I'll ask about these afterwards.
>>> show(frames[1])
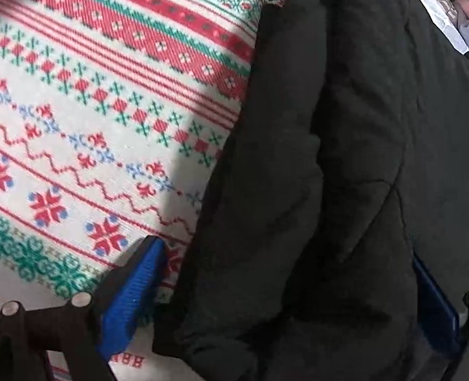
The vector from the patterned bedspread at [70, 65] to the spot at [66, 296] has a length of 4 inches.
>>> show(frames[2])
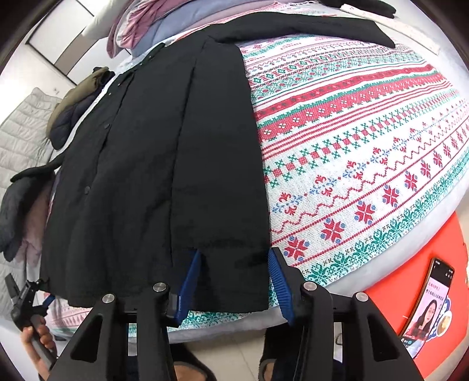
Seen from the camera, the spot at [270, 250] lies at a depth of 5 inches.
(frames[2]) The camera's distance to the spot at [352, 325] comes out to 2 inches.
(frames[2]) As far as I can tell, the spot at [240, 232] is 5 inches from the camera.
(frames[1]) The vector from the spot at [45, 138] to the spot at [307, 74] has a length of 5 inches.
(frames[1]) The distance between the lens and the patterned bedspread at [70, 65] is 4 inches.
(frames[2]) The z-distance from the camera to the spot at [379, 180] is 5 inches.
